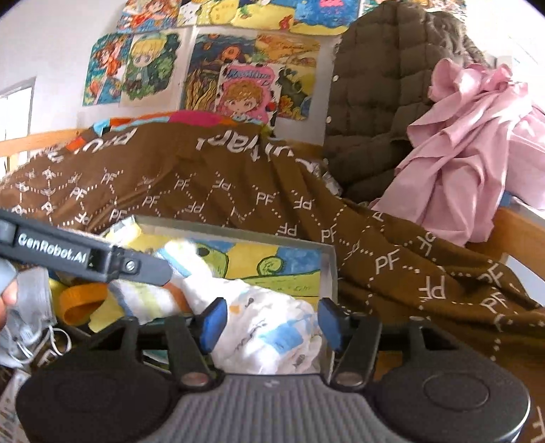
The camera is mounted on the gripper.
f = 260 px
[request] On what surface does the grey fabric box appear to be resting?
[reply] It appears to be resting on a brown patterned cloth or bedspread.
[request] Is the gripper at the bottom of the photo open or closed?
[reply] It is open.
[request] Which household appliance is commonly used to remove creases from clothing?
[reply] An iron.
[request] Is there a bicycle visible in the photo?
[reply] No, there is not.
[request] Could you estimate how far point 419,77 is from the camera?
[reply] 443 mm.
